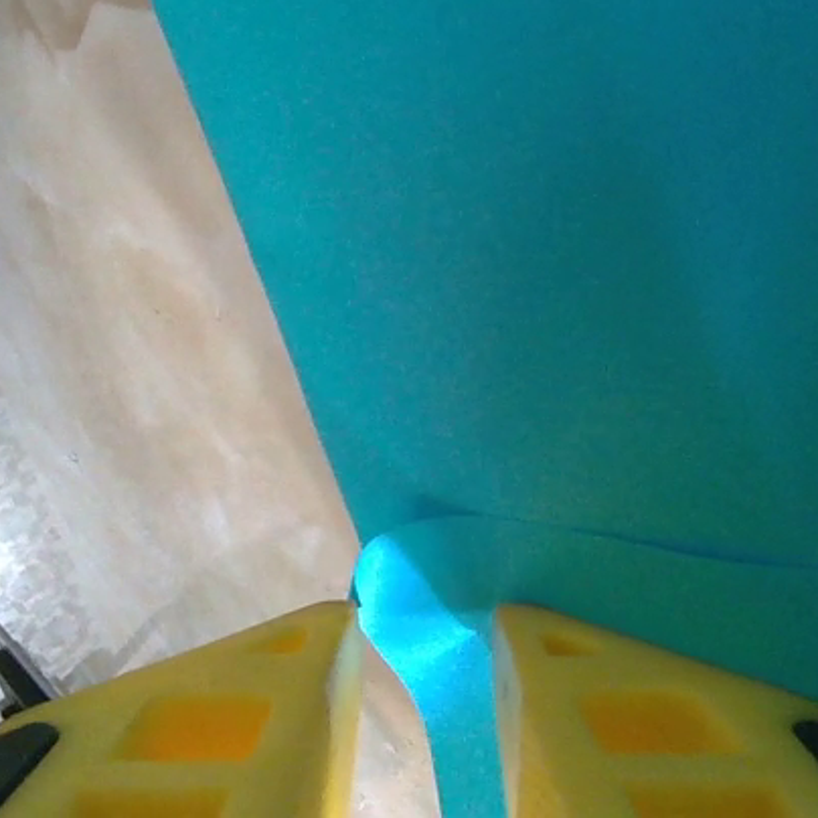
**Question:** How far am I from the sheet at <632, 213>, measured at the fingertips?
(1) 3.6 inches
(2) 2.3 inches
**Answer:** (2) 2.3 inches

